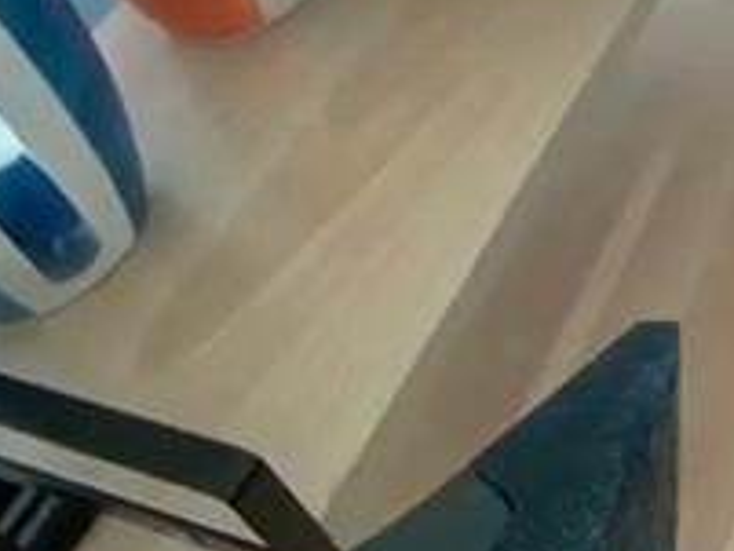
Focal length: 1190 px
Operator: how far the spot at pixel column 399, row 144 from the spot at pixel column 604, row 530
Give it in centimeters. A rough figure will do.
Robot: The distance of the spot at pixel column 399, row 144 from the spot at pixel column 604, row 530 is about 29 cm.
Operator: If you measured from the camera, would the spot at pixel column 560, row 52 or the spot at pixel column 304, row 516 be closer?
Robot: Comparing how far the spot at pixel column 560, row 52 and the spot at pixel column 304, row 516 are from the camera, the nearer is the spot at pixel column 304, row 516.
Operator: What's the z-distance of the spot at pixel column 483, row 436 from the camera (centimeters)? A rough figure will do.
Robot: The spot at pixel column 483, row 436 appears at a camera distance of 46 cm.
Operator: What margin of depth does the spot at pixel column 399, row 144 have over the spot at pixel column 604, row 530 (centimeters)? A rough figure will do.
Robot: From the camera, the spot at pixel column 399, row 144 is more distant than the spot at pixel column 604, row 530 by 28 cm.
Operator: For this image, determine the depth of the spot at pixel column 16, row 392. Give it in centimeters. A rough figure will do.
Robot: The spot at pixel column 16, row 392 has a depth from the camera of 31 cm.
